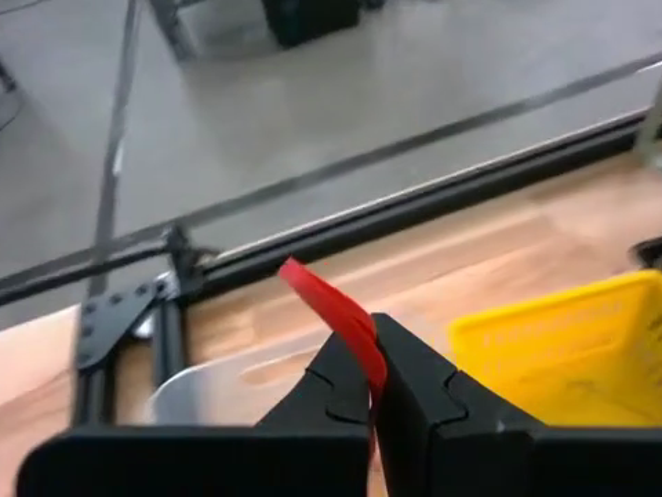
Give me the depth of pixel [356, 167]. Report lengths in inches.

Approximately 67.8 inches.

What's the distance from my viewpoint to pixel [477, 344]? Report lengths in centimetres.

22.9 centimetres or so.

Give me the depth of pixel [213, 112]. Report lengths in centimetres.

I'd say 217.6 centimetres.

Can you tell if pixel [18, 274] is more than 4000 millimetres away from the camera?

No

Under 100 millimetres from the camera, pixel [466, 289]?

No

